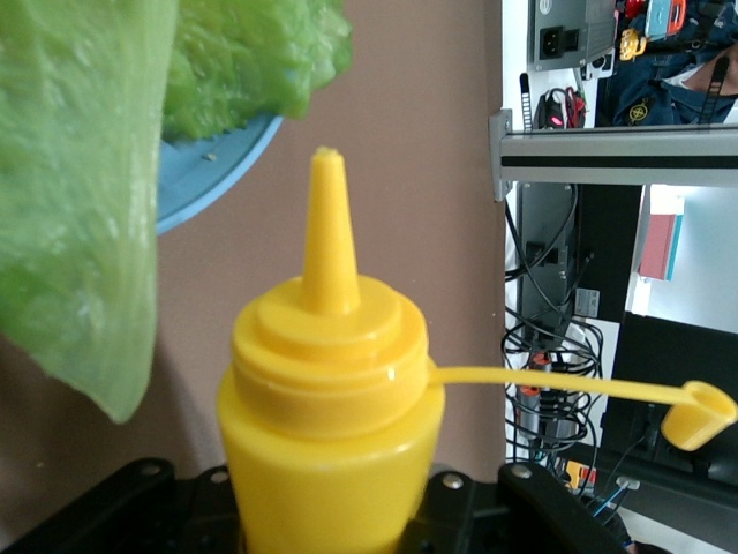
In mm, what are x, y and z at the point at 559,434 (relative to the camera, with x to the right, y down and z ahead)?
(320, 264, 756)

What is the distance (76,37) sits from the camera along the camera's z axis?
0.075 m

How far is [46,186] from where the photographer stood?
0.243 ft

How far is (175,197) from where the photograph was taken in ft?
0.402

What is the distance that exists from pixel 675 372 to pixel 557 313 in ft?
1.107

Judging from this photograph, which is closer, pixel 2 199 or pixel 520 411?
pixel 2 199

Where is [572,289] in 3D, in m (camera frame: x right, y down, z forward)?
(0.273, 0.013, 0.606)

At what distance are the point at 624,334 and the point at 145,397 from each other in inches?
31.58

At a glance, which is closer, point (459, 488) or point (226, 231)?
point (459, 488)

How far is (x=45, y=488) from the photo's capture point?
0.412 feet

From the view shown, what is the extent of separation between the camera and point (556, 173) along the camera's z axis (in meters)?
0.390

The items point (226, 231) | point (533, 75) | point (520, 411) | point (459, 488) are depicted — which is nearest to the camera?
point (459, 488)

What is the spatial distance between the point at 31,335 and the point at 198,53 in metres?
0.078

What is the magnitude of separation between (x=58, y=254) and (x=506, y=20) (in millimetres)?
452

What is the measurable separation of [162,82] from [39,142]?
0.024m

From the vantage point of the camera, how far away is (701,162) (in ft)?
1.084

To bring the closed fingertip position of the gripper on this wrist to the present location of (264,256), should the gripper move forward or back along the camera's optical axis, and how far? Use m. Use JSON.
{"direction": "forward", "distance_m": 0.022}

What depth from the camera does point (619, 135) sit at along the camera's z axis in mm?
355

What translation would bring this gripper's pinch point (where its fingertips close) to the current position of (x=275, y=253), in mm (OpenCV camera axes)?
(-31, -71, 27)

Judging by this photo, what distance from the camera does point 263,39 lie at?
116 millimetres

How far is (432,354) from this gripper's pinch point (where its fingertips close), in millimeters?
202

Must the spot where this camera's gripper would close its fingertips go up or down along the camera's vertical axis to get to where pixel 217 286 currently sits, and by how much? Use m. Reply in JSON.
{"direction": "up", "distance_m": 0.057}

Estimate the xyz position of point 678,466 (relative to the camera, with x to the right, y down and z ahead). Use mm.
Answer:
(550, 336, 793)

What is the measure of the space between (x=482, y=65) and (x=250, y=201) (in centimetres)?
27.8

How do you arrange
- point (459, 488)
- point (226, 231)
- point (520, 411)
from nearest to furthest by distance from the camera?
point (459, 488), point (226, 231), point (520, 411)

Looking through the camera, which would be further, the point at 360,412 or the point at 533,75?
the point at 533,75

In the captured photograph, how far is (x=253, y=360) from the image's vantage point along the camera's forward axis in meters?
0.079
